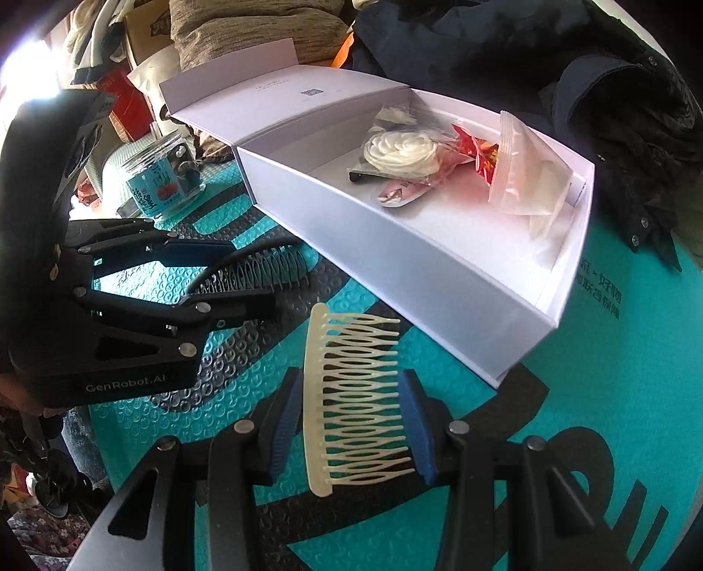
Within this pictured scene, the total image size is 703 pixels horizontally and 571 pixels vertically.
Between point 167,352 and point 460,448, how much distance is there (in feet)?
0.336

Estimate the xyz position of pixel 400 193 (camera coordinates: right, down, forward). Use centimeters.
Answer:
(3.9, -8.5, 19.4)

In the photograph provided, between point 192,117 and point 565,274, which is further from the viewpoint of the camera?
point 192,117

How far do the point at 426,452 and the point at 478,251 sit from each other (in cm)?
13.9

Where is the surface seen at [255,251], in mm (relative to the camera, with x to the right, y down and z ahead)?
(-66, -36, 179)

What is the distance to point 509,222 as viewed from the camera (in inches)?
7.00

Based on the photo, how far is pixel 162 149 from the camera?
179mm

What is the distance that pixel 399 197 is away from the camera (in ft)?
0.628

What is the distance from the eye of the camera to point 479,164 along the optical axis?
0.167m

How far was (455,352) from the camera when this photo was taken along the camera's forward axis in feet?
0.423

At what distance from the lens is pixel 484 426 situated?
11.1 centimetres

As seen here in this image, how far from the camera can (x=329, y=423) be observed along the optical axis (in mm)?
116

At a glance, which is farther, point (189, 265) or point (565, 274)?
point (189, 265)

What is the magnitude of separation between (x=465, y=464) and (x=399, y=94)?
0.331 meters

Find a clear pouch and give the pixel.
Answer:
(528, 175)

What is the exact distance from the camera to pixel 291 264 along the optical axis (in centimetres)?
17.2

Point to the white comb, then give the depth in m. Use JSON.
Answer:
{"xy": [352, 400], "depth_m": 0.120}

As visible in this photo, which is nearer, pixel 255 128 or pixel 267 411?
pixel 267 411

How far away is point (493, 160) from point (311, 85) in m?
0.212
